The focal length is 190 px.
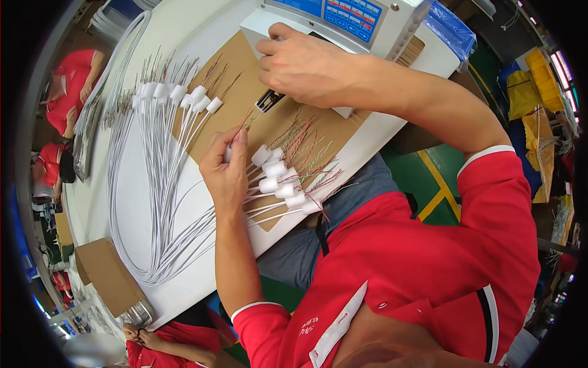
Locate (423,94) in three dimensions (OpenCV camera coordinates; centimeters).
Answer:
(12.6, -8.7, 14.7)

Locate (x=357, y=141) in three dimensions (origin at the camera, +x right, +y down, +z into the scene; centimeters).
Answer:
(10.5, -7.2, 33.3)

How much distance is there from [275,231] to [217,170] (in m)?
0.168

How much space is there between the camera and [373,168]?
47.0 cm

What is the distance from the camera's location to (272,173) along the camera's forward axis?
0.954 ft

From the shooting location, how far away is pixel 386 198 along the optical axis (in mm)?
445

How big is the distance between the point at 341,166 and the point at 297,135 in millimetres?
99

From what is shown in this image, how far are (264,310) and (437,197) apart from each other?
119.7cm

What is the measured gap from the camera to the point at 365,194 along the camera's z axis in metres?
0.458

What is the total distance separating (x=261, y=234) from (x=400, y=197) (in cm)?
38.4

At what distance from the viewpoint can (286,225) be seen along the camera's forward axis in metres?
0.347

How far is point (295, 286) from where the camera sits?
0.509m

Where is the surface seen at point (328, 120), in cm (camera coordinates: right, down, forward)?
(5.2, -11.0, 33.3)

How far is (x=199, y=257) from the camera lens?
367mm

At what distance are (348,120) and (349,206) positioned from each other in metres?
0.233

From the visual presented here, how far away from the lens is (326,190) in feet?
1.099

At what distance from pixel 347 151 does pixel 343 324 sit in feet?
0.924

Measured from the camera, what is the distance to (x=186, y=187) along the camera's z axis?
367 millimetres
